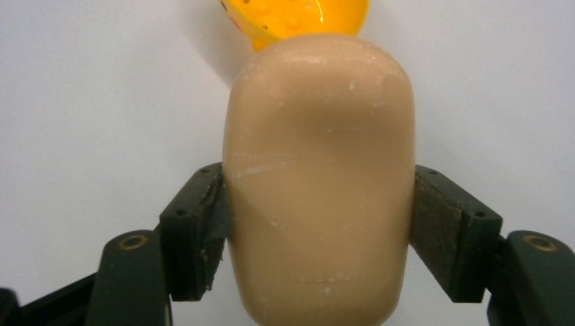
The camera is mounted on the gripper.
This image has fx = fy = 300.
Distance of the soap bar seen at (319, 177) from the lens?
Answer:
Approximately 7.7 cm.
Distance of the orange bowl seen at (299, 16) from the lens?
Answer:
Approximately 13.1 cm.
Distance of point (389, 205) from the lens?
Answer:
Approximately 8.1 cm.
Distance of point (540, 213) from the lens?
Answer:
Approximately 16.8 cm.
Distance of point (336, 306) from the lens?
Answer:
Approximately 8.1 cm.
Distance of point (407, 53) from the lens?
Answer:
Approximately 19.7 cm.
